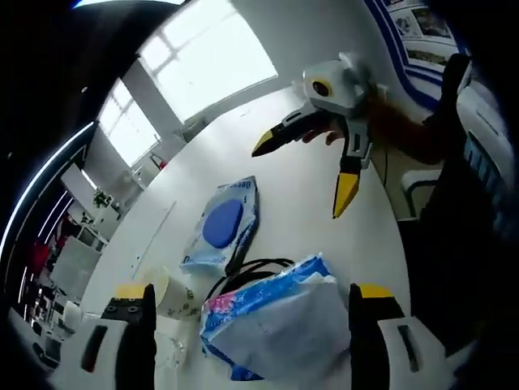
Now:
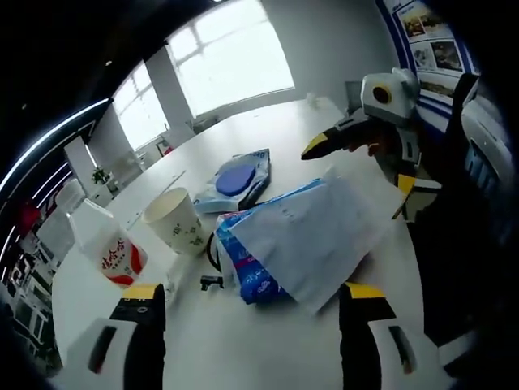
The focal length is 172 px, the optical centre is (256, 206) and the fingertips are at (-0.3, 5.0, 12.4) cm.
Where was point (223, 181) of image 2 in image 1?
[210, 227]
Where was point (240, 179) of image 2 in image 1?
[227, 223]
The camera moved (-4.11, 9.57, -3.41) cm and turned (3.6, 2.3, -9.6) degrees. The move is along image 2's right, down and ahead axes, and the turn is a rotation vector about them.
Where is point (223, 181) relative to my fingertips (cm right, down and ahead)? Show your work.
Match in image 1: (210, 227)
Lens distortion: small
With the camera's turn undone = (210, 227) rotated by (-3.6, -2.3, 9.6) degrees = (198, 230)
Shift in y = 230 - 181 = 49 px
Pixels from centre = 230 - 206 = 24 px
Depth = (focal length * move down - pixels from centre * move ahead) / shift = (172 * 9.57 - 24 * (-3.41)) / 49 = (1646.04 - (-81.84)) / 49 = 1727.88 / 49 = 35.3 cm
Right of the camera = (x - centre x) * depth / focal length = (223 - 256) * 35.3 / 172 = -6.8 cm
Down from the camera = (y - centre y) * depth / focal length = (181 - 206) * 35.3 / 172 = -5.1 cm
From the fingertips = (right, down, depth) - fingertips = (-6.8, -5.1, 35.3) - (-0.3, 5.0, 12.4) = (-6.5, -10.1, 22.9) cm
Would the fingertips close on that exact spot? no
